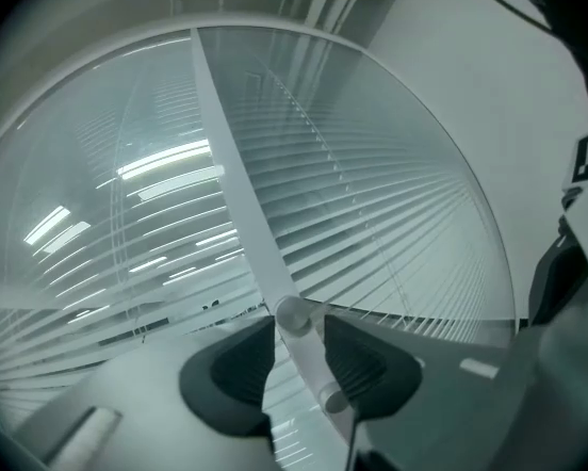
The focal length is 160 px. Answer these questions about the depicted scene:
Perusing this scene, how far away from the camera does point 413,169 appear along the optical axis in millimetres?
310

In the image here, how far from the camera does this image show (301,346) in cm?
12.3

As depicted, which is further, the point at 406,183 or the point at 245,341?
the point at 406,183

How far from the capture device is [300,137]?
236 mm

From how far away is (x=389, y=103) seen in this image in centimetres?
41.2

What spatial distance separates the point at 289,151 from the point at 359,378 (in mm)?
253

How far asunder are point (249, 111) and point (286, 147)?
0.101m

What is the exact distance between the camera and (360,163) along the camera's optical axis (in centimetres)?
25.8

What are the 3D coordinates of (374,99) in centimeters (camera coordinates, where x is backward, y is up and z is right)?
(-38.6, 43.3, 24.7)

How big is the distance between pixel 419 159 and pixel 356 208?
0.312 m

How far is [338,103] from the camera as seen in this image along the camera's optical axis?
308 mm

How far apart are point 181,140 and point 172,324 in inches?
8.60

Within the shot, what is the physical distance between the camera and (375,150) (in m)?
0.285

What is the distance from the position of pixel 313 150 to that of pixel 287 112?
101mm

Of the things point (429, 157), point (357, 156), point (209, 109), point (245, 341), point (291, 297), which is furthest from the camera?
point (429, 157)

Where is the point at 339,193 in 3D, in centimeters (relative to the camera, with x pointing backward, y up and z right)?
(-22.2, 6.1, 6.5)

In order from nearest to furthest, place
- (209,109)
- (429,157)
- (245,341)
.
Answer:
(245,341)
(209,109)
(429,157)

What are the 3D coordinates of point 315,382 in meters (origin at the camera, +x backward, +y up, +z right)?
(-0.114, -0.134, 0.018)

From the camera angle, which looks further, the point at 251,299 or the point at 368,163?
the point at 368,163

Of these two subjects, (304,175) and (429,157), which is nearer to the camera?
(304,175)

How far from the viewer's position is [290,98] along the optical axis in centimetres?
26.9

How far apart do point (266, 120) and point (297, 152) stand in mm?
82

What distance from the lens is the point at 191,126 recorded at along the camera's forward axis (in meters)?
0.182
